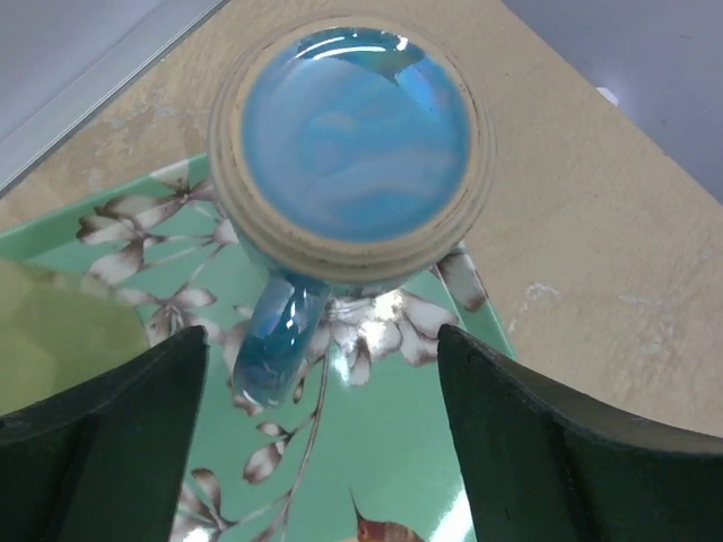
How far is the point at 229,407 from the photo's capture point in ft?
0.761

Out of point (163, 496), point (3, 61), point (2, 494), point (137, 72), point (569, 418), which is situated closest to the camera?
point (2, 494)

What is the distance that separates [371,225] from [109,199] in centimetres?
15.7

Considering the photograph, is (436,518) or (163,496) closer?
(163,496)

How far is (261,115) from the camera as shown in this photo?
0.451 feet

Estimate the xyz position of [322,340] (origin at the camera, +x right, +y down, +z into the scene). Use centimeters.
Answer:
(-2.0, 3.4, 24.3)

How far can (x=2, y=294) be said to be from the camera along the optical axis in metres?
0.140

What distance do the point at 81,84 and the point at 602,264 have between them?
0.299m

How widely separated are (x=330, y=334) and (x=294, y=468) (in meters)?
0.066

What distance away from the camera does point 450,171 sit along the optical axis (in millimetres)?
141

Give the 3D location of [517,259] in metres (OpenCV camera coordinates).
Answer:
(0.081, -0.006, 0.265)

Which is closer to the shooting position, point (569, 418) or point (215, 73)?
point (569, 418)

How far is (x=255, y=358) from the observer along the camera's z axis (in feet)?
0.490

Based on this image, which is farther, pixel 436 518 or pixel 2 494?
pixel 436 518

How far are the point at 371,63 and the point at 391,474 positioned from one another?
18.4 centimetres

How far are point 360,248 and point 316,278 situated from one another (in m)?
0.015

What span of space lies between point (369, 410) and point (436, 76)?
0.158 meters

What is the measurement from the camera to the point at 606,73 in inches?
11.49

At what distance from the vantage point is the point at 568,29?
29.3 cm

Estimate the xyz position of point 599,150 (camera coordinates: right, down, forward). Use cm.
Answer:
(13.0, -6.6, 28.0)

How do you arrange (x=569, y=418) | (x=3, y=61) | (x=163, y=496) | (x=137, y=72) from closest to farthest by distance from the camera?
(x=569, y=418) < (x=163, y=496) < (x=3, y=61) < (x=137, y=72)

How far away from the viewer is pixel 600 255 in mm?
271

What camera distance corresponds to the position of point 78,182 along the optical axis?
0.243m
